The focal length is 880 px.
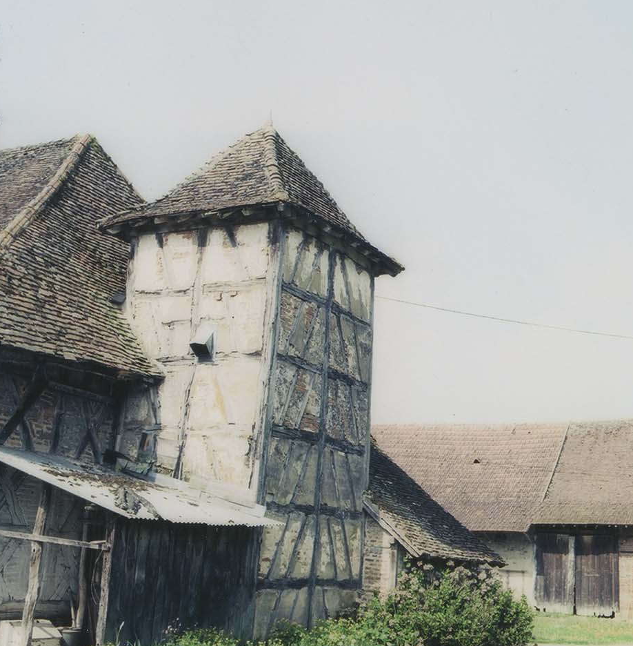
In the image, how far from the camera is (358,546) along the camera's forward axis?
52.6 ft

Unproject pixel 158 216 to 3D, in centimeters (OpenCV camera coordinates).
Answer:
(-268, -181, 1510)

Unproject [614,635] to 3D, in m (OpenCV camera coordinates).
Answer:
(7.25, 7.61, 20.98)

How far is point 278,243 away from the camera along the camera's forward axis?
14.3 meters

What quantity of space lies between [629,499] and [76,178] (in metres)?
18.8

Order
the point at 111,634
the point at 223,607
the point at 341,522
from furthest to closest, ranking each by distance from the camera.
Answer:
the point at 341,522 > the point at 223,607 > the point at 111,634

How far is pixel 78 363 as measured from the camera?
523 inches

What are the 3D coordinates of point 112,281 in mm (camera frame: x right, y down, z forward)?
(-3610, -727, 15853)

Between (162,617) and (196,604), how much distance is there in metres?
0.76

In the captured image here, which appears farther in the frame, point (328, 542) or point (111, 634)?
point (328, 542)

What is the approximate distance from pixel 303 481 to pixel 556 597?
50.3 feet

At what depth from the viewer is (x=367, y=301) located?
655 inches

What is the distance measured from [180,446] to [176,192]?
4.69 meters

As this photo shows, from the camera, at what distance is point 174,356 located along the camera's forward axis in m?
14.7

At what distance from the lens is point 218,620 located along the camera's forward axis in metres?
12.8

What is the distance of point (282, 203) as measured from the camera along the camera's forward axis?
14011 mm

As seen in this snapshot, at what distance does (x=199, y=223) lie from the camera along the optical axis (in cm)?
1503

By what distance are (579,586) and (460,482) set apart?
5.32 m

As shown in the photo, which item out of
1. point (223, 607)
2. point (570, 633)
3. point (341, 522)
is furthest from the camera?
point (570, 633)

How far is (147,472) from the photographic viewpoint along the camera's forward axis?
14098 millimetres

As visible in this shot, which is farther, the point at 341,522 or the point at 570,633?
the point at 570,633

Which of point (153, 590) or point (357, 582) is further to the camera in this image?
point (357, 582)

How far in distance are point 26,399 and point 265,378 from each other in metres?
3.50
